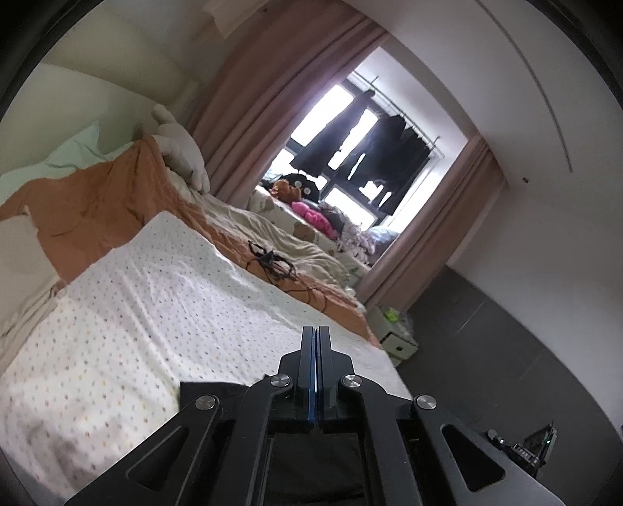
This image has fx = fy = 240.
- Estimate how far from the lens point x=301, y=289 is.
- Point x=301, y=289 sits about 103.8cm away.
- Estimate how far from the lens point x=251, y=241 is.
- Point x=251, y=241 sits about 109.5cm away.
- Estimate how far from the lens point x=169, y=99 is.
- Point x=169, y=99 sits about 103.5cm away.
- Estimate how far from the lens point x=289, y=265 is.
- Point x=289, y=265 sits about 104.9cm away.
